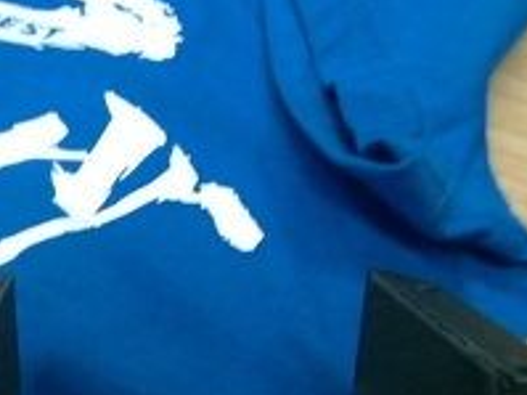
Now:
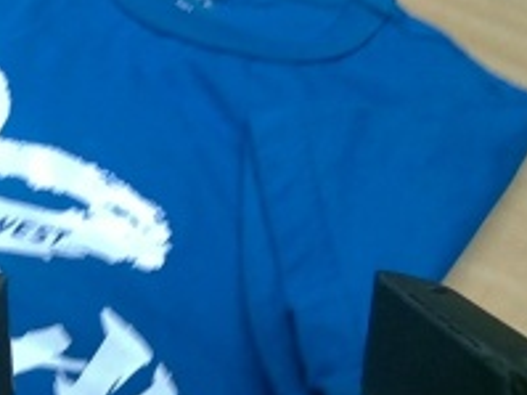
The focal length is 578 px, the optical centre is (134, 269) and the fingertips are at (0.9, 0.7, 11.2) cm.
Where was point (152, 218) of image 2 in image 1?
[160, 13]
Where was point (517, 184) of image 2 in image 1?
out of view
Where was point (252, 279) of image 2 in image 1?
[281, 58]
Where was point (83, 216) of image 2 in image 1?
[79, 12]
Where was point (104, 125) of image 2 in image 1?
out of view
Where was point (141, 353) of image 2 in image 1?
[153, 138]
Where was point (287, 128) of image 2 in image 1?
out of view
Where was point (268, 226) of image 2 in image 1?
[296, 11]
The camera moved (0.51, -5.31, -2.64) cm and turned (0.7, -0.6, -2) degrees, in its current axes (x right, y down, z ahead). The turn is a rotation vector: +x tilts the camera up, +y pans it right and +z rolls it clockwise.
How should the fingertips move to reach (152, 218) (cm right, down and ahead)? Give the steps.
Same point in image 1: (160, 13)
Lens distortion: small
Corrected for the turn = (160, 13) rotated by (-0.7, 0.6, 2) degrees = (175, 22)
Disparity in y = 22 − 218 = -196 px
Pixels from centre = 22 − 269 = -247 px
Depth = (focal length × move down − pixels from centre × move ahead) ÷ disparity = (578 × (-5.31) − (-247) × (-2.64)) ÷ (-196) = (-3069.18 − 652.08) ÷ (-196) = -3721.26 ÷ (-196) = 19.0 cm
Right of the camera = (x − centre x) × depth ÷ focal length = (152 − 134) × 19.0 ÷ 578 = 0.6 cm
Down from the camera = (y − centre y) × depth ÷ focal length = (218 − 269) × 19.0 ÷ 578 = -1.7 cm
From the fingertips = (right, down, depth) − fingertips = (0.6, -1.7, 19.0) − (0.9, 0.7, 11.2) = (-0.3, -2.4, 7.8) cm
If I closed now, would that point be between the fingertips? no
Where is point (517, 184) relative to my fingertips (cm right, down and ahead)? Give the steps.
Same point in image 1: out of view, so can't triangulate
Depth ≈ 19.6 cm
Right of the camera = (x − centre x) × depth ÷ focal length = (517 − 134) × 19.6 ÷ 578 = 13.0 cm
Down from the camera = (y − centre y) × depth ÷ focal length = (184 − 269) × 19.6 ÷ 578 = -2.9 cm
From the fingertips = (right, down, depth) − fingertips = (13.0, -2.9, 19.6) − (0.9, 0.7, 11.2) = (12.1, -3.6, 8.4) cm
If I closed now, would that point be between the fingertips? no
